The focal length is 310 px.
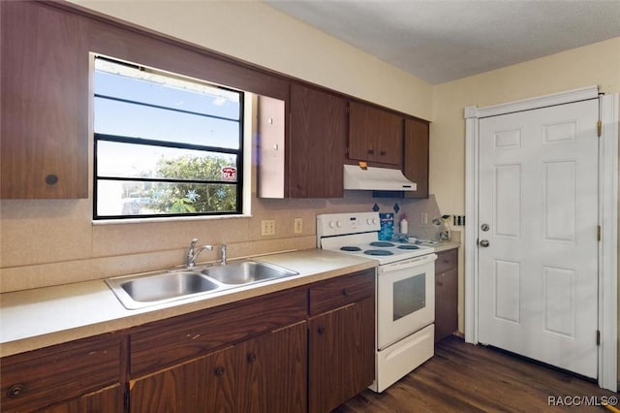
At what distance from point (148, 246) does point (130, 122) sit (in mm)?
712

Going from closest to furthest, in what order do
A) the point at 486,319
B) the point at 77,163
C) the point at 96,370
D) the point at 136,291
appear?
the point at 96,370 < the point at 77,163 < the point at 136,291 < the point at 486,319

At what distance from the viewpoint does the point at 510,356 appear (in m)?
2.69

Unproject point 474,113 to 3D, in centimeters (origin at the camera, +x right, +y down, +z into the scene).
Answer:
(154, -87, 292)

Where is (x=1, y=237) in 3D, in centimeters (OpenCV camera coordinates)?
(-131, 13, 132)

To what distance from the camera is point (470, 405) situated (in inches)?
80.0

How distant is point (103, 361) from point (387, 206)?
274 centimetres

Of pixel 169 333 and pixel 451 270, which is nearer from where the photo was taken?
pixel 169 333

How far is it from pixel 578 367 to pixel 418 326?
124 centimetres

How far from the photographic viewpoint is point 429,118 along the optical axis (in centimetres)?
323

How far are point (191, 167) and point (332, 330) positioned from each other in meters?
1.35

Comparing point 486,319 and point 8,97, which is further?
point 486,319

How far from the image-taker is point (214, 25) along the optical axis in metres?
1.69

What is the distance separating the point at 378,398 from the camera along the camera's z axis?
2.11 m

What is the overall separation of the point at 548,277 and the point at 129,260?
120 inches

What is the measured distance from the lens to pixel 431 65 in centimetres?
278

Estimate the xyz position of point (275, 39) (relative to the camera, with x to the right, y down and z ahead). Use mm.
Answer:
(-218, -1058, 1967)

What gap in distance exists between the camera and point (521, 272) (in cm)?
267

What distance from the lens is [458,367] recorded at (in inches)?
98.0

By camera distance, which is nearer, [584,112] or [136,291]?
[136,291]

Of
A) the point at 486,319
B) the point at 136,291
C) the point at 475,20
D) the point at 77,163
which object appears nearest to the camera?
the point at 77,163

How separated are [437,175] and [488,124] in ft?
2.14

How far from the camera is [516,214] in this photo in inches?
106
